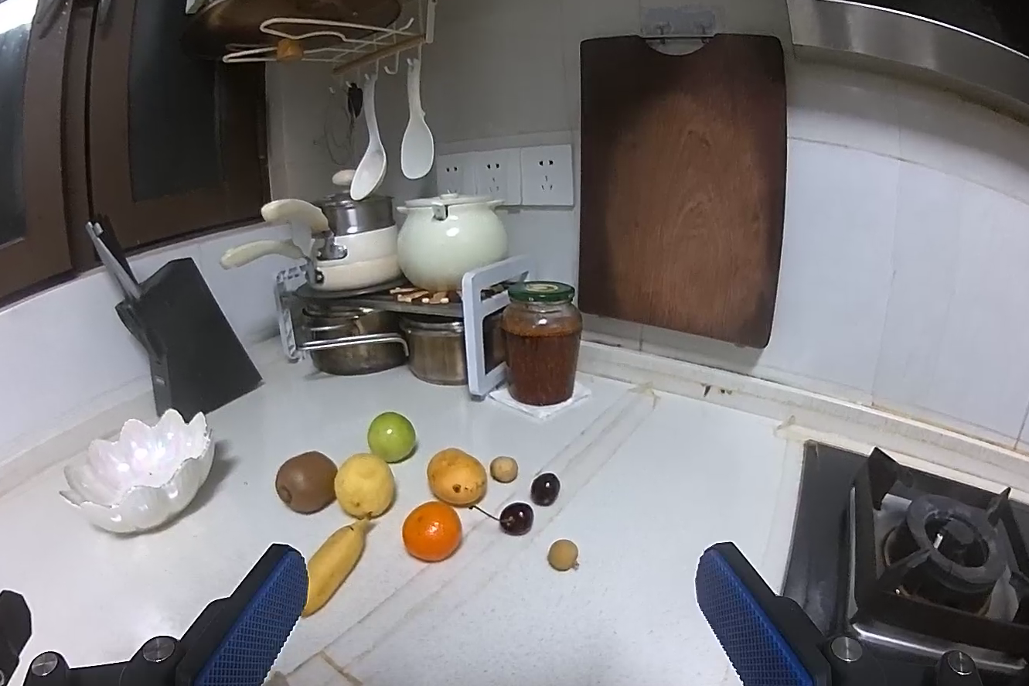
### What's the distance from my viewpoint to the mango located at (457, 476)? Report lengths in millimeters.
Approximately 412 mm.

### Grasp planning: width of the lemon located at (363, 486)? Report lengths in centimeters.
Best guess: 5.6 cm.

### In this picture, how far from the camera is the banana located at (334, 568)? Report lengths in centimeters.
The camera is 33.6 cm from the banana located at (334, 568).

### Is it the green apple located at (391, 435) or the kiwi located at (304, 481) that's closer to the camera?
The kiwi is nearer.

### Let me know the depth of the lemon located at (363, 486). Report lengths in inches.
Roughly 15.7 in.

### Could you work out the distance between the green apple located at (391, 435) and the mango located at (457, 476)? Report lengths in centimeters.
Roughly 10.7 cm.

